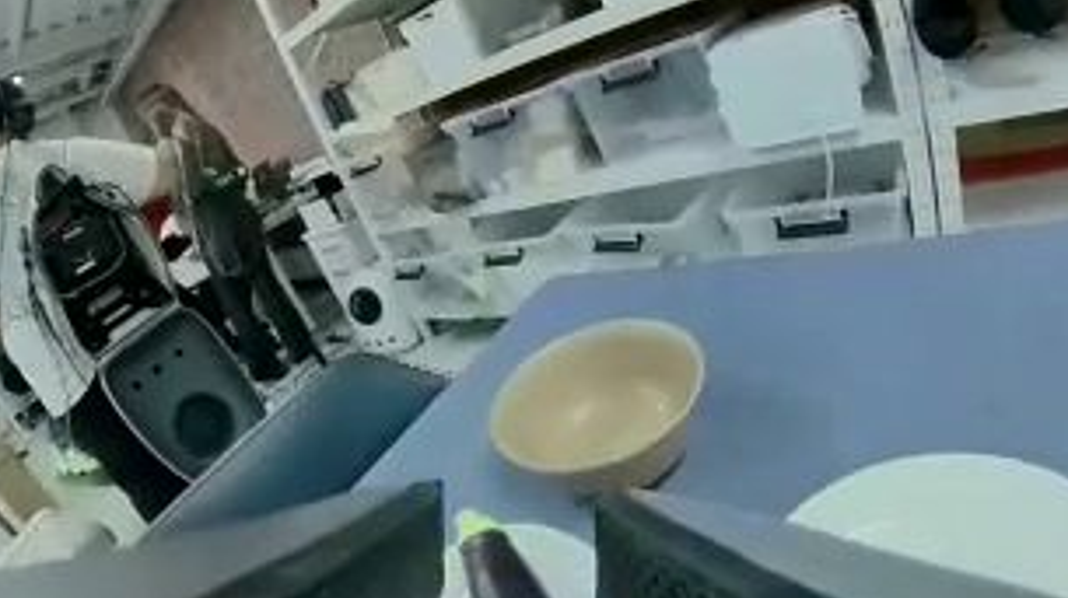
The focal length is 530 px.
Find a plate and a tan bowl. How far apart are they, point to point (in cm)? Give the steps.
Plate: pixel (982, 515), depth ≈ 15.0 cm
Tan bowl: pixel (593, 417), depth ≈ 30.4 cm
Gap in the image plane ≈ 13.4 cm
Depth gap = 30.4 - 15.0 = 15.4 cm
Straight-line distance = √(gap in the image plane² + depth gap²) = √(13.4² + 15.4²) = 20.4 cm
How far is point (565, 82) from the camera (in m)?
1.40
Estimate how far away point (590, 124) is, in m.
1.44
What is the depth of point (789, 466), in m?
0.23
